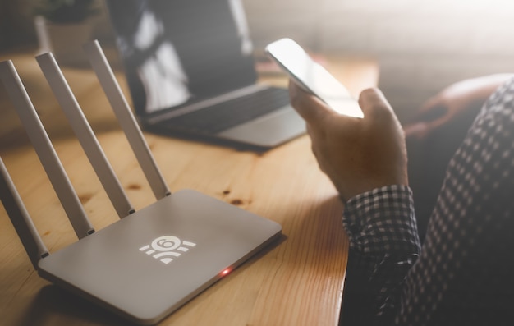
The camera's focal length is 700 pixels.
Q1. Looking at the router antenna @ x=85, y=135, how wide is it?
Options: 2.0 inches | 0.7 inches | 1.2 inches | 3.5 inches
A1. 0.7 inches

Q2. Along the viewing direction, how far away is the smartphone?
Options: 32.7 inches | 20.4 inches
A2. 32.7 inches

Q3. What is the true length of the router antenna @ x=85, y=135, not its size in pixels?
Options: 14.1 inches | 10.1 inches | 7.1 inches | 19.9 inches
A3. 7.1 inches

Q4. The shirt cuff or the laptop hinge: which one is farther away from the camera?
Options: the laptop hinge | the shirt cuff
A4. the laptop hinge

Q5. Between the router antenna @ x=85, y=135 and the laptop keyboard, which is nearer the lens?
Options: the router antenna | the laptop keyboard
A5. the router antenna

